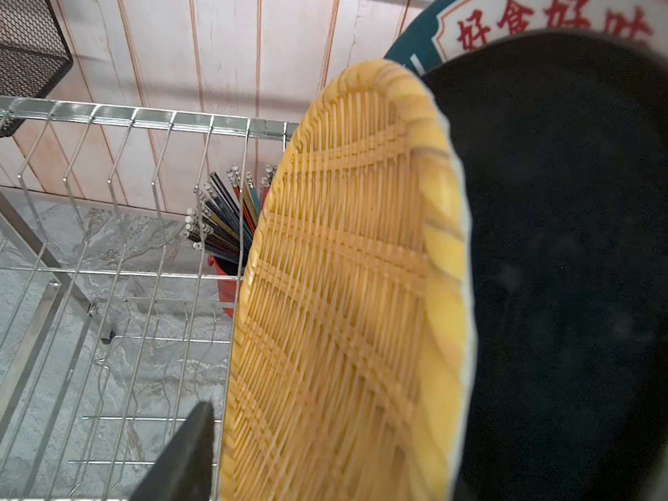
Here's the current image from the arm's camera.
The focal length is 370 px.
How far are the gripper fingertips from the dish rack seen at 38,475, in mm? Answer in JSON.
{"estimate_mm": 446}
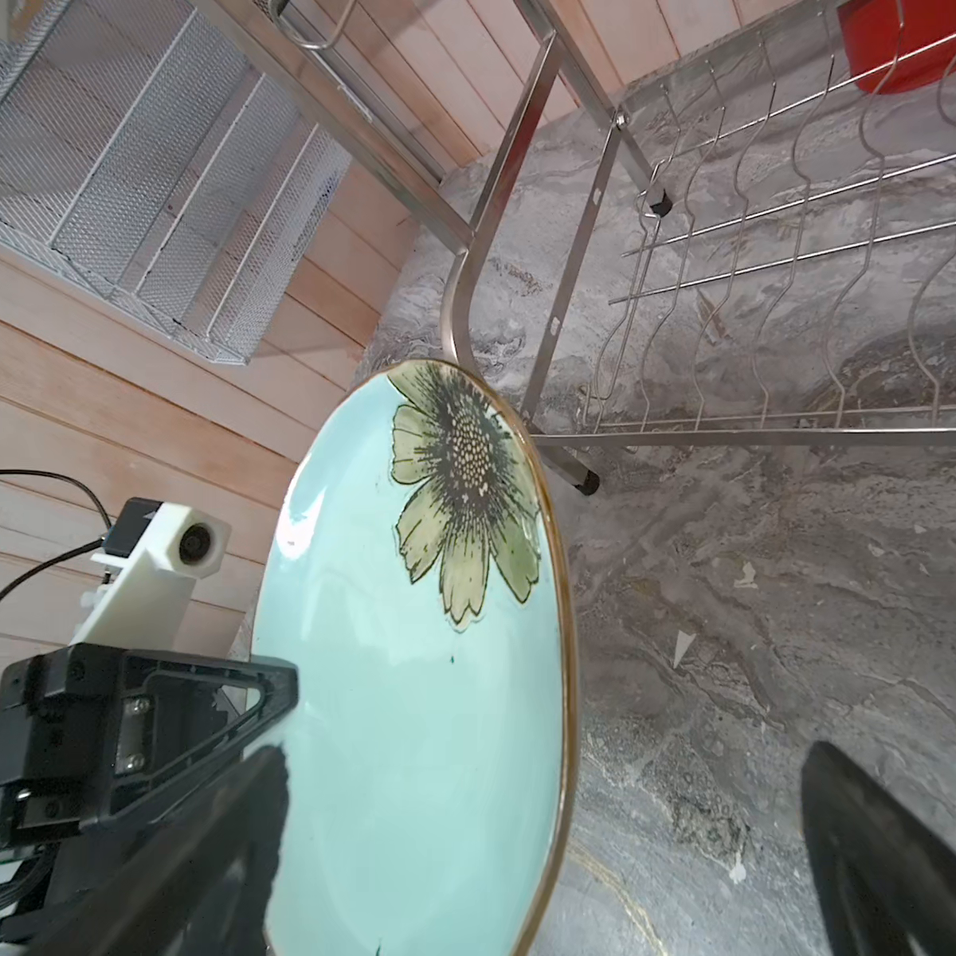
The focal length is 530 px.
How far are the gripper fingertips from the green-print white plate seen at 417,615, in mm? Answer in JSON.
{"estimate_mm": 97}
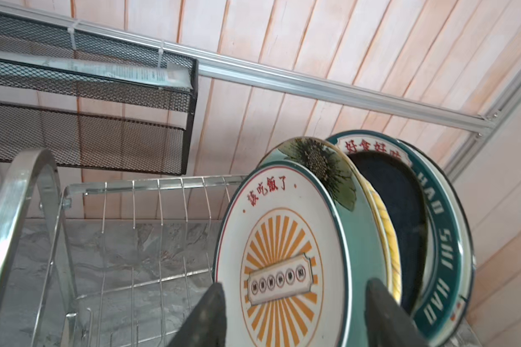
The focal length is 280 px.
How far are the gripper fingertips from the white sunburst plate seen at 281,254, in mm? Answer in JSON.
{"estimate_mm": 166}
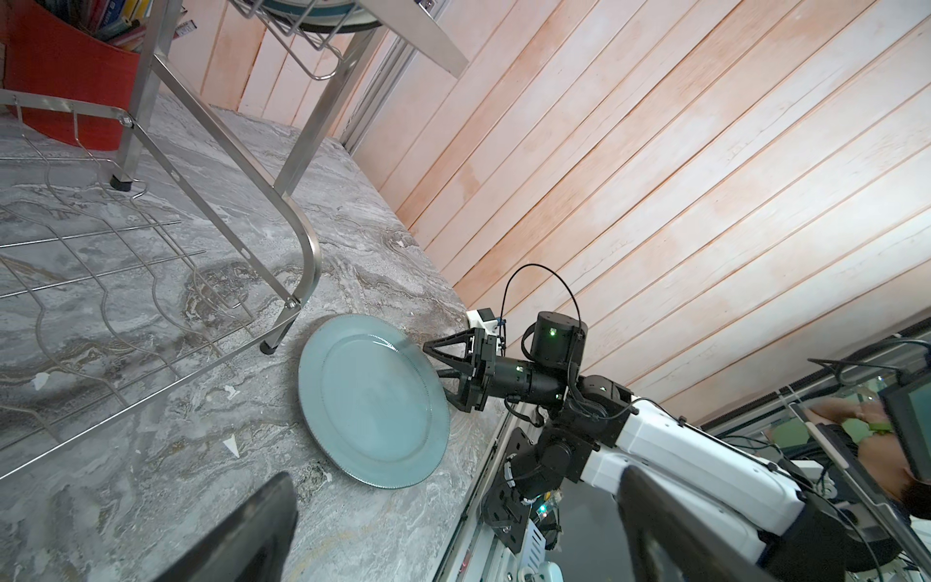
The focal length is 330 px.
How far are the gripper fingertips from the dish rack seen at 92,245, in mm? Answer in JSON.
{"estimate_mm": 414}
